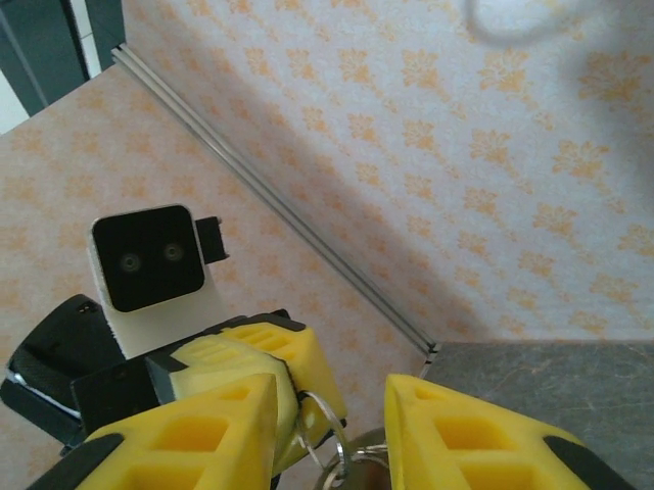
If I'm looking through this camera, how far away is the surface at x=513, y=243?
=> That's 0.559 m.
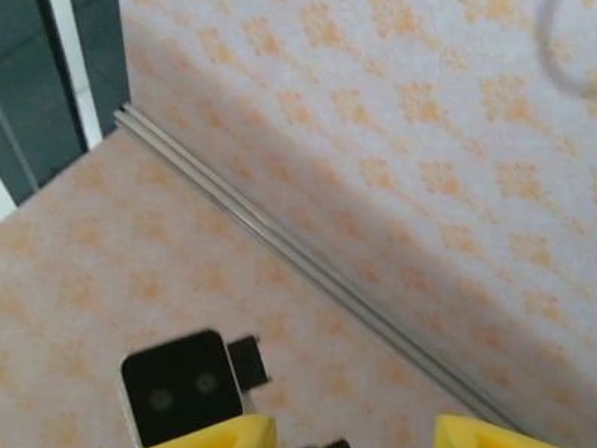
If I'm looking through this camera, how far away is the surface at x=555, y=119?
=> That's 0.464 m.
